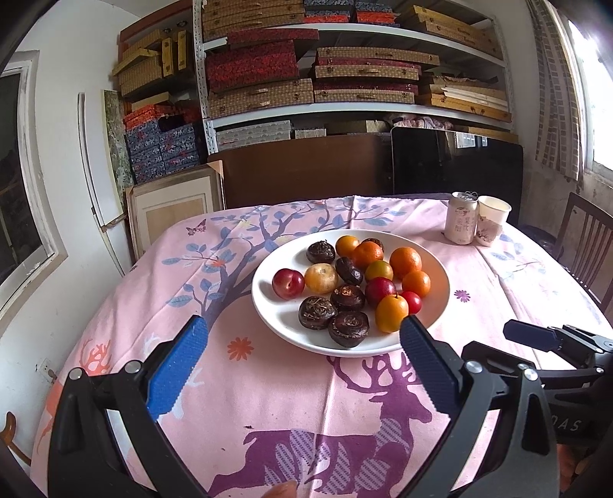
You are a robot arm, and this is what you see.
Q: Let me know the depth of the pink deer-print tablecloth located at x=268, y=402. Reply in plain English.
A: The camera is separated from the pink deer-print tablecloth located at x=268, y=402 by 7.4 in.
Q: From this vantage point, how far off is the white plate located at x=268, y=307? Reply in plain English.
A: The distance between the lens and the white plate located at x=268, y=307 is 10.8 in.
Q: Please give distance of the white plate located at x=268, y=307 from the pink deer-print tablecloth located at x=268, y=402. Reply in plain English.
A: The white plate located at x=268, y=307 and the pink deer-print tablecloth located at x=268, y=402 are 4.6 in apart.
Q: Say how far pixel x=150, y=308 is from pixel x=424, y=400. Reply in plain English.
A: The straight-line distance between pixel x=150, y=308 and pixel x=424, y=400 is 14.8 in.
Q: Report the depth value at pixel x=108, y=305. Reply in plain English.
A: The estimated depth of pixel x=108, y=305 from the camera is 11.8 in.
